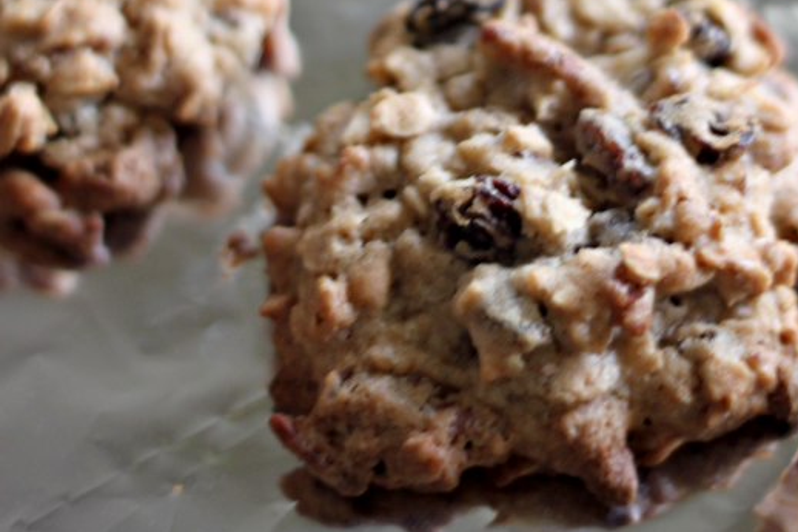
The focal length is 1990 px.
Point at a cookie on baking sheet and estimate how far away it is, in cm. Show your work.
Pixel: (550, 228)
Opposite edges: (278, 427), (777, 67)
Size in pixels = √((777 − 278)² + (427 − 67)²) = 615 px
Physical size ≈ 7.0 cm
Distance from the camera = focal length × physical size / size in pixels = 1990 × 7.0 / 615 = 22.7 cm
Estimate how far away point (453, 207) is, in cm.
22.2
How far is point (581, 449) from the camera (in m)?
0.22
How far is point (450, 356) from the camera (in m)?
0.22
